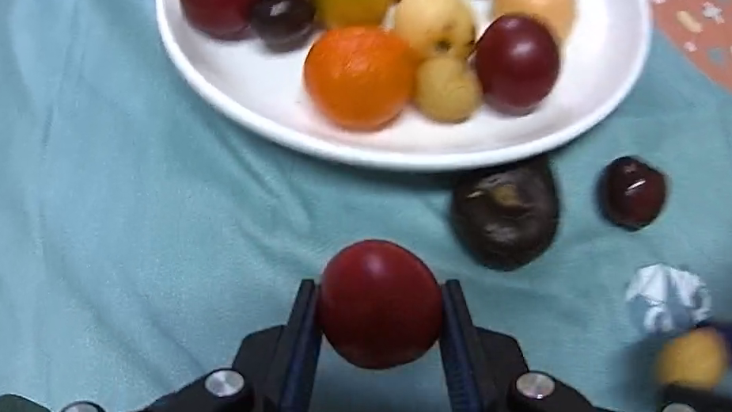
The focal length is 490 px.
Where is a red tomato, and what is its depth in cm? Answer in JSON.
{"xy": [381, 303], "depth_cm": 10.7}
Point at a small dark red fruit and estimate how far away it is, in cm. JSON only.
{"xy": [634, 192], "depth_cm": 18.3}
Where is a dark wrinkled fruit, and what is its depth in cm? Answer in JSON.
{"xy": [504, 211], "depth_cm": 17.7}
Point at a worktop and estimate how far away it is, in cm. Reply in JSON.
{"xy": [77, 173], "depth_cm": 19.3}
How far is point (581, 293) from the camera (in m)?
0.181
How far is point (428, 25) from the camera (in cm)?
19.5
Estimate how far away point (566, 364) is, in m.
0.168
